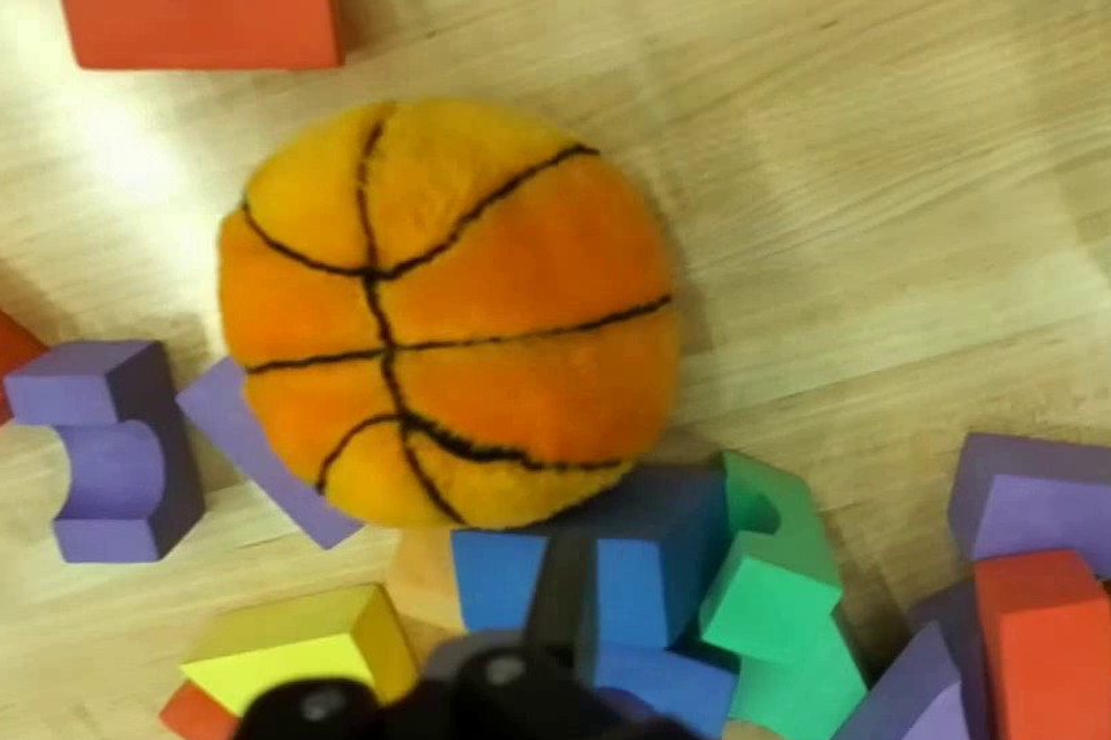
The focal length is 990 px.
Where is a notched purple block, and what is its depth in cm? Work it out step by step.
Location: (127, 463)
Edge pixels: (77, 343), (140, 564)
Apparent size = √((140 − 77)² + (564 − 343)²) = 230 px
Actual size ≈ 8.3 cm
Depth = focal length × actual size ÷ apparent size = 990 × 8.3 ÷ 230 = 35.7 cm
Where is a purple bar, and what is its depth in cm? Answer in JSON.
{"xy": [1072, 511], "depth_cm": 35.6}
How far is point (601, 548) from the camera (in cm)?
31.0
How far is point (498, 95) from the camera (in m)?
0.334
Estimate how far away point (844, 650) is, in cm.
38.3
